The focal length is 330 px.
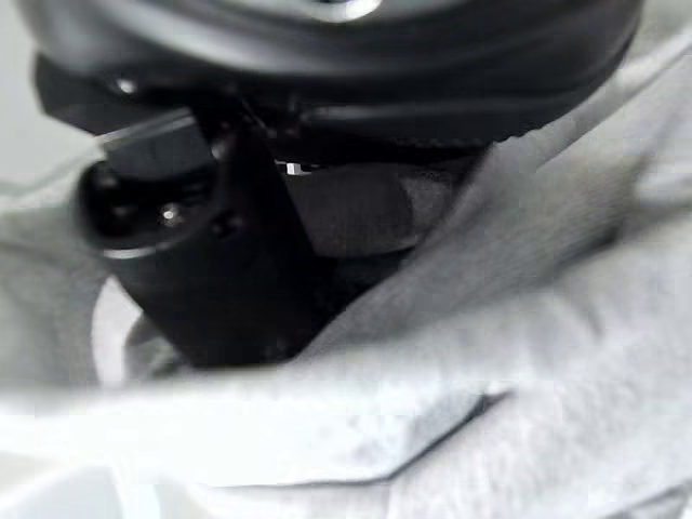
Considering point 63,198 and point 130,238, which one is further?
point 63,198

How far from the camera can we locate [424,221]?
0.248 ft

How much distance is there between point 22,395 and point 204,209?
5.4 cm

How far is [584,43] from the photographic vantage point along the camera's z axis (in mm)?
45

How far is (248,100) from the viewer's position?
0.047 metres

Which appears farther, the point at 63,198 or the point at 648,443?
the point at 63,198

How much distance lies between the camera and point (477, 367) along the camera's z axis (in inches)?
2.19

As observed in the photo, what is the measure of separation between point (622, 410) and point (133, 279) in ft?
0.266

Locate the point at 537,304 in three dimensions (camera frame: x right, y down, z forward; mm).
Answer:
(36, 6, 60)

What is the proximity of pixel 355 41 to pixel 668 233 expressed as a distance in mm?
66

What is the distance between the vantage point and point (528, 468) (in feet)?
0.176

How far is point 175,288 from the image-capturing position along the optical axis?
0.165 feet

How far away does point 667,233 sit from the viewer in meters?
0.060

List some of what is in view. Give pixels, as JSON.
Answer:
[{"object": "fabric", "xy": [520, 368]}]

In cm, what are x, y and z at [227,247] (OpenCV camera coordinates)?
(-1.7, -0.3, 4.8)

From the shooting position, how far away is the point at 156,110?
0.148 feet

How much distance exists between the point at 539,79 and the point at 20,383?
0.365 feet
